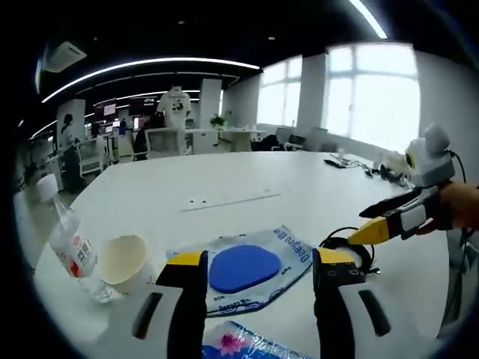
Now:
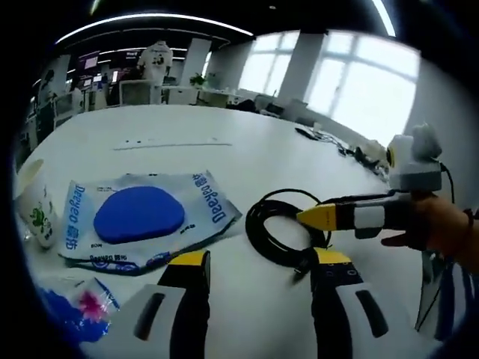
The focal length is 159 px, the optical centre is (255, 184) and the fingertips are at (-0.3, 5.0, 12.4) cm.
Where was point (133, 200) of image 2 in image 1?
[235, 257]
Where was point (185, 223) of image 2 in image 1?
[282, 266]
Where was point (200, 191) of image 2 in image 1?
[285, 242]
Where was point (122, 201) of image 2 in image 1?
[226, 260]
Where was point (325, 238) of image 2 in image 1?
[373, 256]
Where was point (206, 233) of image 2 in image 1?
[301, 270]
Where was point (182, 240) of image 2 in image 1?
[287, 278]
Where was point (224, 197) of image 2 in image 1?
[305, 243]
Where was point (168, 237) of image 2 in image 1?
[274, 278]
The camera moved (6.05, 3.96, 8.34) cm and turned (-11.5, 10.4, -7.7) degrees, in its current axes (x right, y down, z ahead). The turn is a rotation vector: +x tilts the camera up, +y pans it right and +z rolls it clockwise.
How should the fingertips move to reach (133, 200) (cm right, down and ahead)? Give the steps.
Match in image 1: (235, 257)
Lens distortion: too large to triangulate
Estimated depth ≈ 14.2 cm
Right of the camera ≈ -14.1 cm
Down from the camera ≈ 1.8 cm
Offset = (right, down, depth) − fingertips = (-14.1, 1.8, 14.2) − (-0.3, 5.0, 12.4) = (-13.8, -3.2, 1.8) cm
Between the fingers? no
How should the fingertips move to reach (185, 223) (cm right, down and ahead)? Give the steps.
Match in image 1: (282, 266)
Lens distortion: too large to triangulate
Estimated depth ≈ 15.5 cm
Right of the camera ≈ -7.5 cm
Down from the camera ≈ 4.2 cm
Offset = (right, down, depth) − fingertips = (-7.5, 4.2, 15.5) − (-0.3, 5.0, 12.4) = (-7.2, -0.8, 3.1) cm
Between the fingers? no
